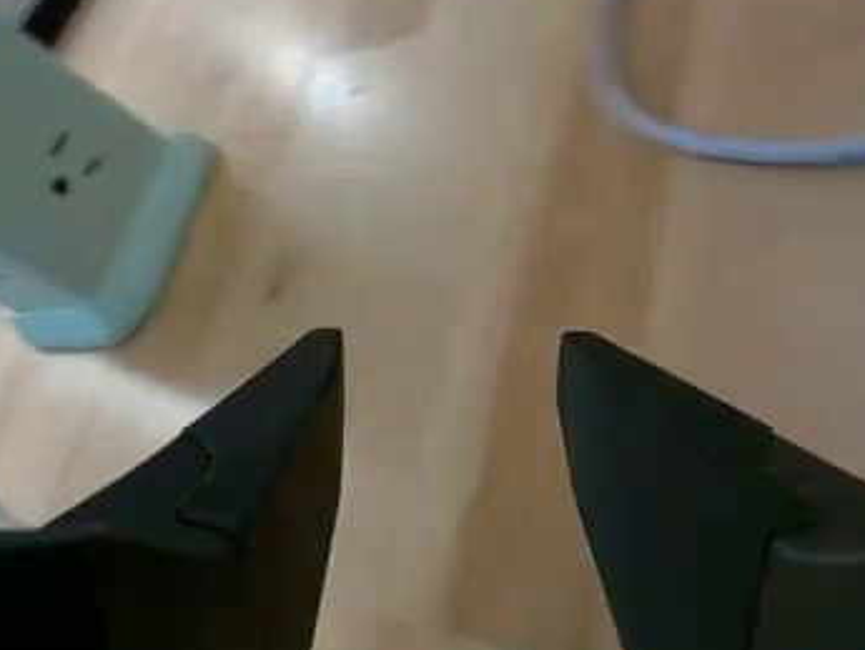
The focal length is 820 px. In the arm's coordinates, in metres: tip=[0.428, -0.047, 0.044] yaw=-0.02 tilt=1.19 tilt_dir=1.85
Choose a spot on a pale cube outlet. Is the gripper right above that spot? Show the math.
Pale cube outlet: pixel (13, 189)
Going straight down, the gripper lands at: (625, 500)
Offset right in the image ≈ -0.146 m
Offset up in the image ≈ 0.113 m
Image right, in the arm's axes = (cos(yaw), sin(yaw)) = (cos(-0.02), sin(-0.02)) = (1.000, -0.020)
Image up, in the arm's axes = (-sin(yaw), cos(yaw)) = (0.020, 1.000)
Move = offset right × image right + offset up × image up = -0.146 × (1.000, -0.020) + 0.113 × (0.020, 1.000) = (-0.144, 0.116) m
Target = tip + move = (0.428, -0.047) + (-0.144, 0.116) = (0.284, 0.069) m
Distance to move = √((-0.144)² + 0.116²) = 0.185 m
Lined up (within 0.02 m)? 0.185 ≥ 0.02, so no
